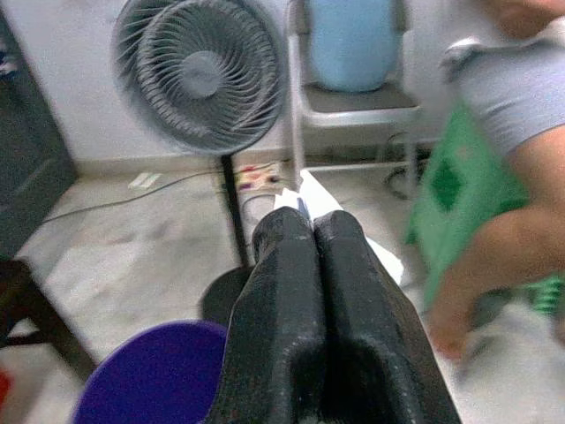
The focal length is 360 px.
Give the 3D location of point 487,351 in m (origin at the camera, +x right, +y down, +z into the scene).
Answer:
(0.490, 0.345, 0.862)

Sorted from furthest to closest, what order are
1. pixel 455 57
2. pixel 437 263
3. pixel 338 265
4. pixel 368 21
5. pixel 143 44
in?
1. pixel 368 21
2. pixel 437 263
3. pixel 455 57
4. pixel 143 44
5. pixel 338 265

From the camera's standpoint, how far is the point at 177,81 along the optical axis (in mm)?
527

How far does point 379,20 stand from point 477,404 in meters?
1.082

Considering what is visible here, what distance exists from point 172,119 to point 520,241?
0.581 meters

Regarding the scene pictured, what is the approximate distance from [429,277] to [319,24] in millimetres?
853

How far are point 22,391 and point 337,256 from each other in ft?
3.576

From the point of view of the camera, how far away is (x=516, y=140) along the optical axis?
1.892 feet

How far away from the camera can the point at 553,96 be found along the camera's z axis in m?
0.551

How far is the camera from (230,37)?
1.661ft

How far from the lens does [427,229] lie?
96.7 cm

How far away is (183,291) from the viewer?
1041mm

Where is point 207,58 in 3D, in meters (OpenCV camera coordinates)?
(-0.111, -0.215, 0.512)

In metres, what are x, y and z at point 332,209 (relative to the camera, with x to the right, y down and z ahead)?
(0.013, 0.000, 0.097)

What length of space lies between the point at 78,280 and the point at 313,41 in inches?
42.13

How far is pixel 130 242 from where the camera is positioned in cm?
120.3

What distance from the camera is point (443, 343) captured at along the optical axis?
84.9 centimetres

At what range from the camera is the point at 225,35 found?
19.86 inches

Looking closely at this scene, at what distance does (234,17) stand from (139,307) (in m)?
0.817

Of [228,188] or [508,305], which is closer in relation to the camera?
[228,188]

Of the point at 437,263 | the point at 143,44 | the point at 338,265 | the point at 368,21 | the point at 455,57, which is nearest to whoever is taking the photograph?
the point at 338,265

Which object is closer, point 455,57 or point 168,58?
point 168,58

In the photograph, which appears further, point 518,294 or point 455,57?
point 518,294
